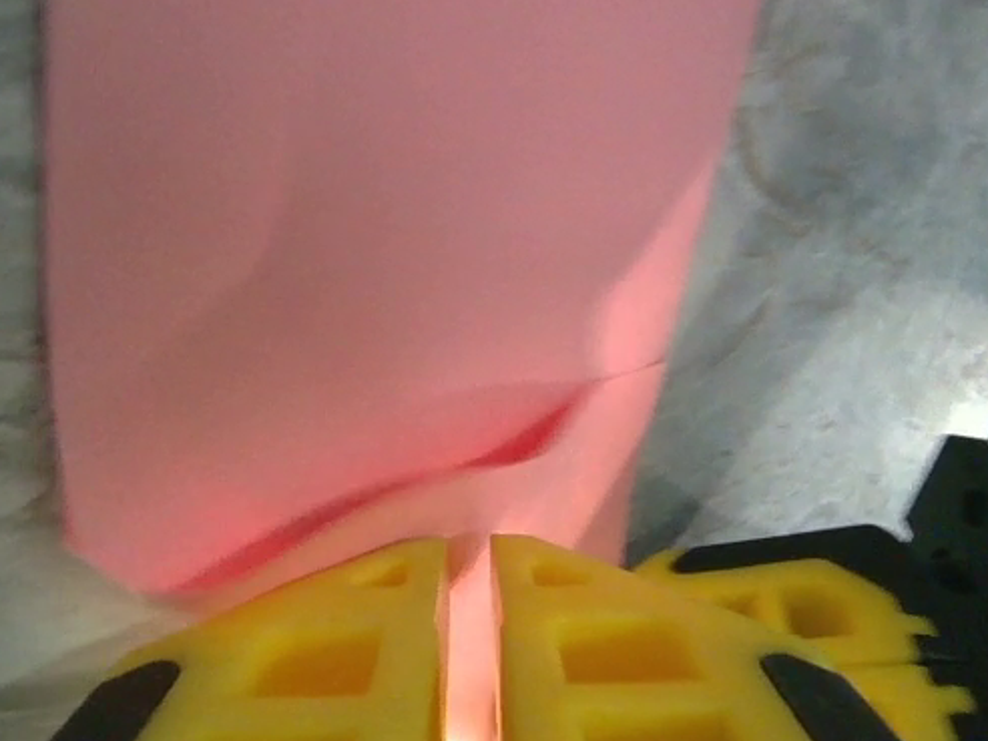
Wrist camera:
Q1. Distance, please: fingertips to the pink sheet at pixel (396,59). Roughly is fine.
A1. 6 centimeters

